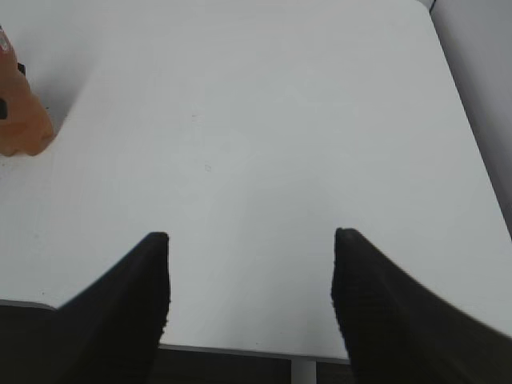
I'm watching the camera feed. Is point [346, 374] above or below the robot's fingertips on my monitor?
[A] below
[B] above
A
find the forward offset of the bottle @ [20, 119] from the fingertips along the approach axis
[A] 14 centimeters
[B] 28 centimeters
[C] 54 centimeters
B
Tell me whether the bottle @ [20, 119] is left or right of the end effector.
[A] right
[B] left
B
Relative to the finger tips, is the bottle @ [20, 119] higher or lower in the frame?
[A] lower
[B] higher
B
